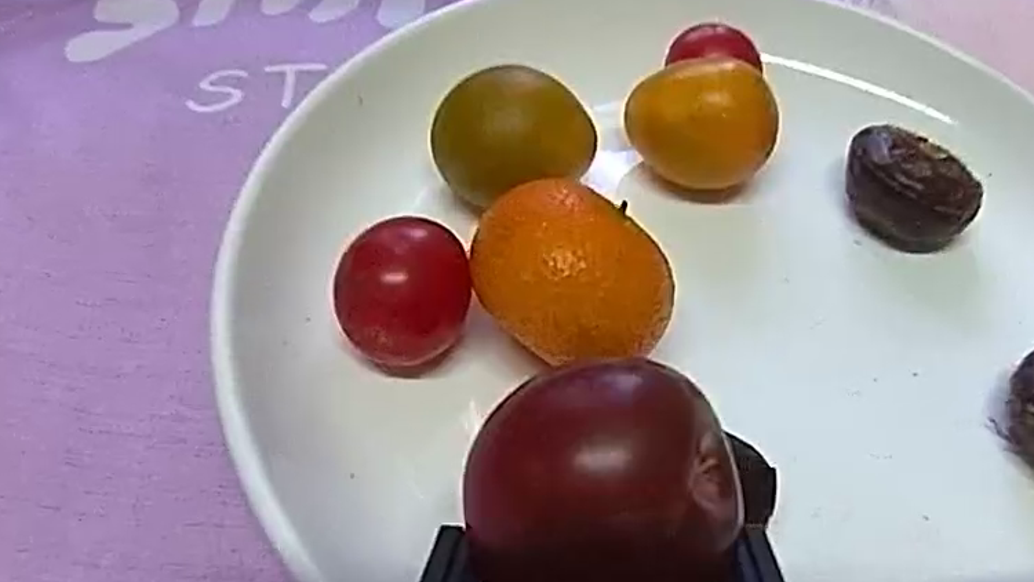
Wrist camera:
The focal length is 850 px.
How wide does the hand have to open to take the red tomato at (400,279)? 2.9 centimetres
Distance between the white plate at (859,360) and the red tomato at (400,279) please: 11.5 centimetres
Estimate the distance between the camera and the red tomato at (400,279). 17.1 centimetres
